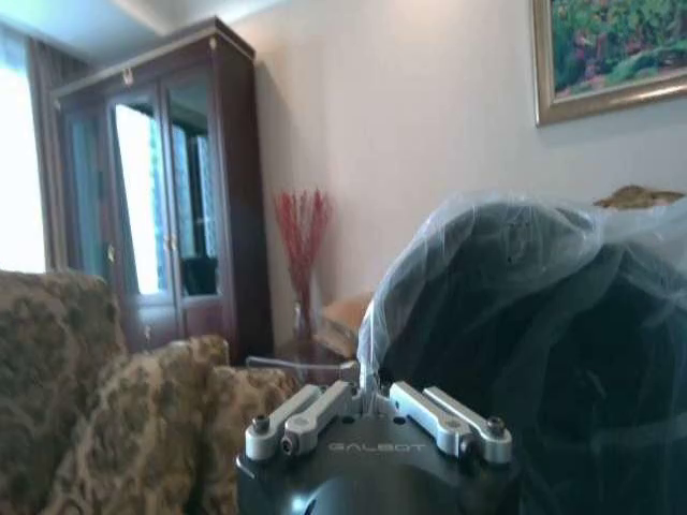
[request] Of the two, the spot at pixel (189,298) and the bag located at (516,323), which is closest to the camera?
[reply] That's the bag located at (516,323).
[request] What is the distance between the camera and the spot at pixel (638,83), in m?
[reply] I'd estimate 1.848 m.
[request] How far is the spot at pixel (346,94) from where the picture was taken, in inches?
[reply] Roughly 94.3 in from the viewpoint.
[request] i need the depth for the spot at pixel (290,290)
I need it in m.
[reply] 2.575 m from the camera.
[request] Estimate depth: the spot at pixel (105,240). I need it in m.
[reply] About 2.616 m.
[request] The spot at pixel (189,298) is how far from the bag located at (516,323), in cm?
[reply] Estimated: 242.9 cm.
